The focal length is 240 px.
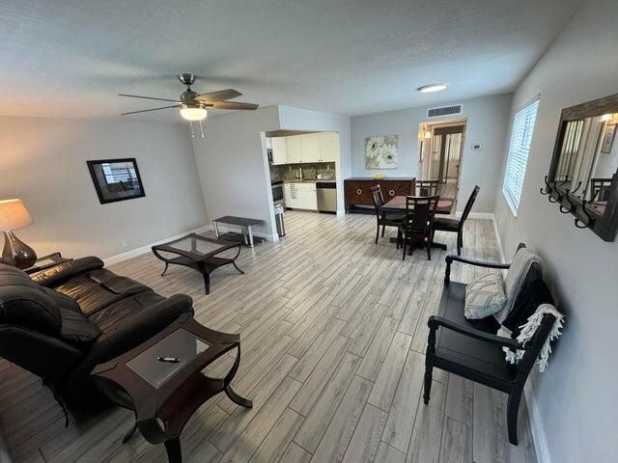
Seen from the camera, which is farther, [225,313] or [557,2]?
[225,313]

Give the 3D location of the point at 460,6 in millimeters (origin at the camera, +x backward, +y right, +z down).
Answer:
(-1408, 871, -1299)

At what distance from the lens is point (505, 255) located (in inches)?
127

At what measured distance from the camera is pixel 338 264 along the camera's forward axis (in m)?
3.63

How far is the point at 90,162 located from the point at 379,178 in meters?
5.51

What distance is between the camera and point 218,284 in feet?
10.8

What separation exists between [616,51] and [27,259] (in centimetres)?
529

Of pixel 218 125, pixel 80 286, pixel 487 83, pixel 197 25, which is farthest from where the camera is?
pixel 218 125

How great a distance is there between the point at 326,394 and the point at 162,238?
14.9 feet

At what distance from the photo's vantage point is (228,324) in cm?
249

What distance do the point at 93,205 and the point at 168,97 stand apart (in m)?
2.41

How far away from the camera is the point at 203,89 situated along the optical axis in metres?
2.62

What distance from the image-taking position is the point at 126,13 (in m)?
1.24

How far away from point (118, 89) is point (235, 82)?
115 cm

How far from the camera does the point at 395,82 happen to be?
118 inches

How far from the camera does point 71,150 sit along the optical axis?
12.1ft

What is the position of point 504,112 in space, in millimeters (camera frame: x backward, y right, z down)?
(-4496, 3597, -2194)

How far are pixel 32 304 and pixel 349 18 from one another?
7.68 feet

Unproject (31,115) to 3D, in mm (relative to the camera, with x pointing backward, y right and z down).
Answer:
(-3225, -3663, -1535)

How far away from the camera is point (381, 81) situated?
2908 millimetres

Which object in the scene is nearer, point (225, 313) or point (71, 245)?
point (225, 313)

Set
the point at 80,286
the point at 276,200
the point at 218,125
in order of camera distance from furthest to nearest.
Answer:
the point at 276,200 > the point at 218,125 > the point at 80,286

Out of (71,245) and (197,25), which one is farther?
(71,245)
